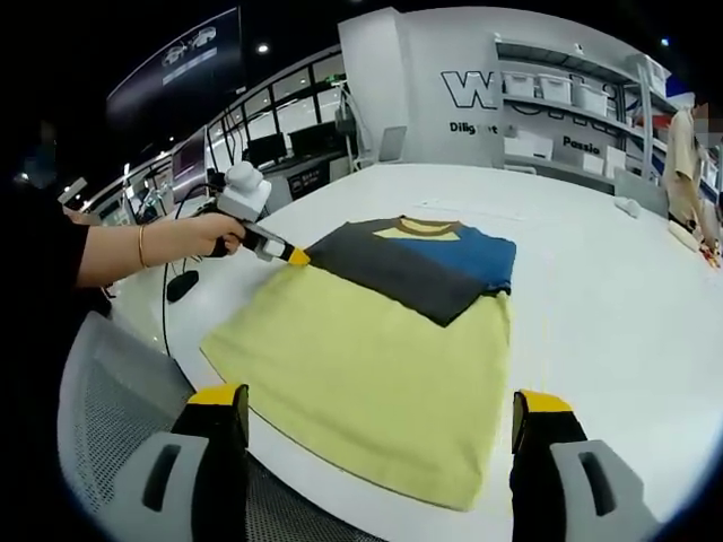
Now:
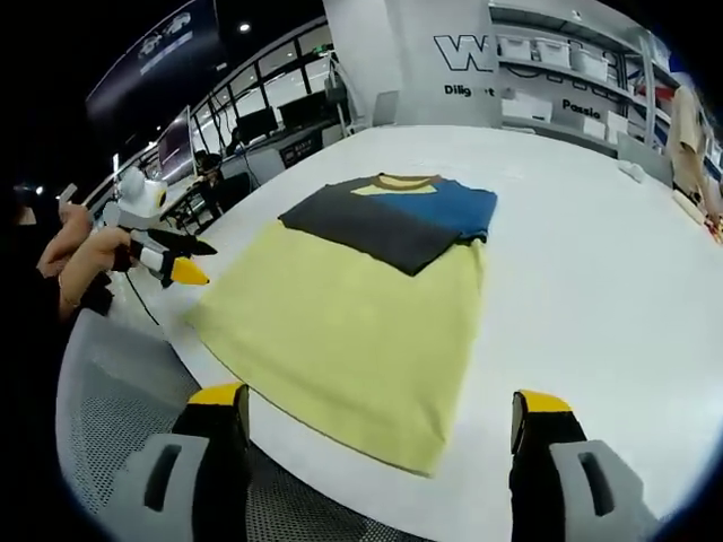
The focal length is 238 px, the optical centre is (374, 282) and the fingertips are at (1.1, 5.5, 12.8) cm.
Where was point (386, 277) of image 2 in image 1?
[417, 325]
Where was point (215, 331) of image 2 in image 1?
[230, 362]
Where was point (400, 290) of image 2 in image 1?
[431, 340]
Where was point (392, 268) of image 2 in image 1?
[423, 317]
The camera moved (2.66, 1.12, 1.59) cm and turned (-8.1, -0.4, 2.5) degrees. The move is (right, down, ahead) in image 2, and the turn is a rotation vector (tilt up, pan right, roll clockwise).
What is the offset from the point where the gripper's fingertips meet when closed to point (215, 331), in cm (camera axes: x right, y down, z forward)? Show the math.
In image 1: (230, 362)
Lens distortion: too large to triangulate
Depth by eye ≈ 26.3 cm
Right of the camera ≈ -21.4 cm
Down from the camera ≈ 6.5 cm
Offset = (right, down, depth) - fingertips = (-21.4, 6.5, 26.3) - (1.1, 5.5, 12.8) = (-22.5, 1.0, 13.5) cm
Is that point where the fingertips would close? no
